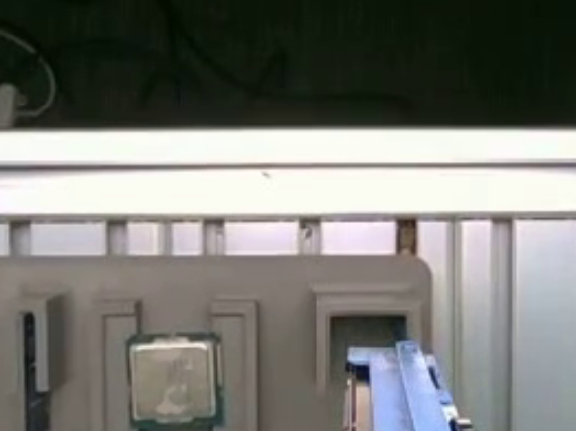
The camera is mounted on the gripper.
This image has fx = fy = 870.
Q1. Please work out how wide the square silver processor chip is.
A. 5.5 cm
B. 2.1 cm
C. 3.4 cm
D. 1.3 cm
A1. C

